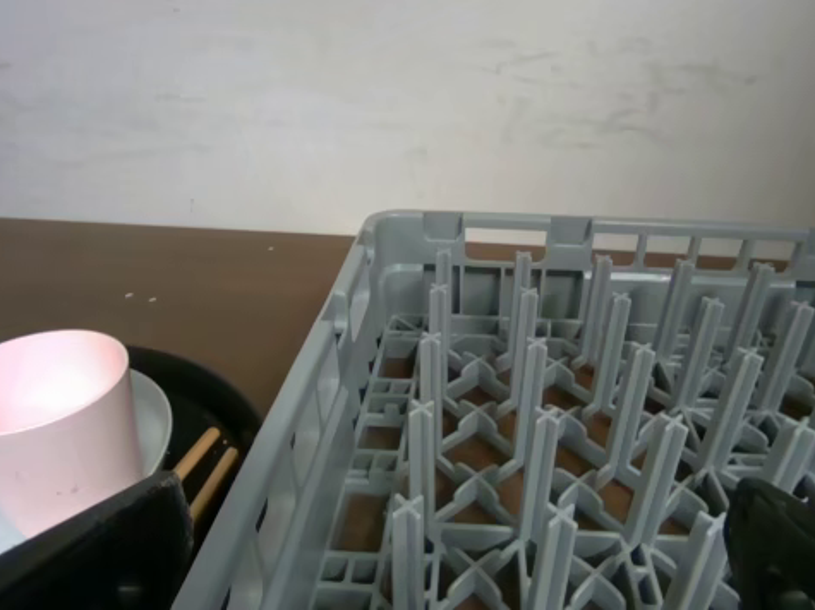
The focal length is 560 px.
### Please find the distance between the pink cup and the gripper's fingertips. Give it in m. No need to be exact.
About 0.28 m straight-line.

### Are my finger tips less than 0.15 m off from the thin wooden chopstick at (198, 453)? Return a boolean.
False

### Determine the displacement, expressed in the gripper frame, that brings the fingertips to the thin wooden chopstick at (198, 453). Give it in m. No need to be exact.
Move the gripper 0.15 m left, 0.15 m down and 0.19 m forward.

